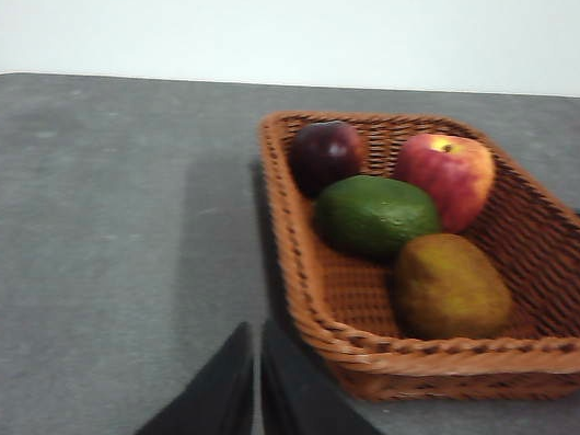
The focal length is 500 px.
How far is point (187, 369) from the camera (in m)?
0.271
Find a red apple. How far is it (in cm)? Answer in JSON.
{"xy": [448, 175], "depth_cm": 34.8}
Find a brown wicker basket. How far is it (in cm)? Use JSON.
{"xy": [288, 238], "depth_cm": 27.7}
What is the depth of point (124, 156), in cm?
49.1
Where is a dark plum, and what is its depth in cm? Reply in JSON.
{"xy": [325, 153], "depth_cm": 39.3}
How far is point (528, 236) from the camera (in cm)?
33.6
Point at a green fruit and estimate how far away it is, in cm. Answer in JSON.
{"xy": [377, 213], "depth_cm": 32.5}
